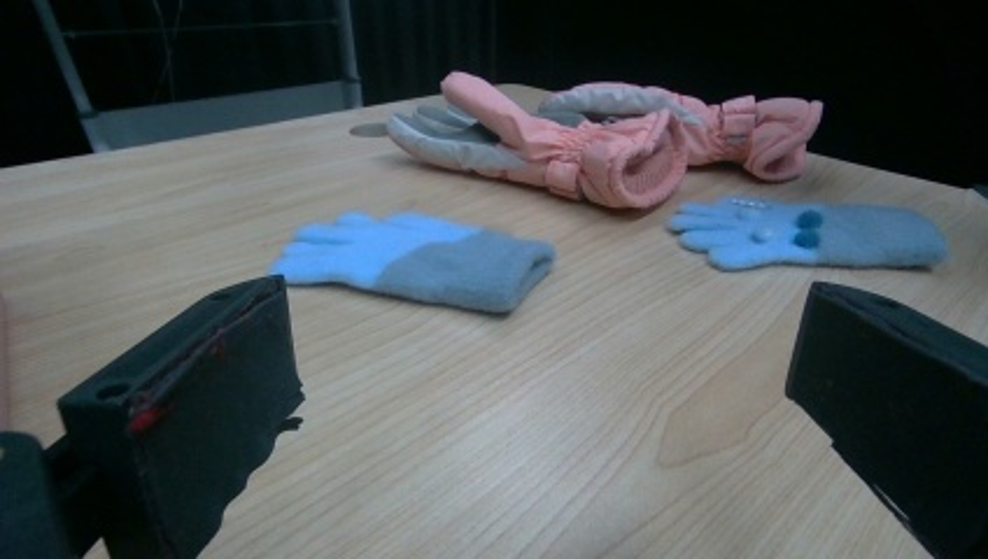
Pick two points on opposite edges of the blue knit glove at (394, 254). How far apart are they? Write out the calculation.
Real span ≈ 13.6 cm
Opposite edges: (291, 240), (543, 276)
Apparent span = √((543 − 291)² + (276 − 240)²) = 255 px
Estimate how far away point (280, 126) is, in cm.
48.2
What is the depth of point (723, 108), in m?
0.367
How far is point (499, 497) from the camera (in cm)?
14.9
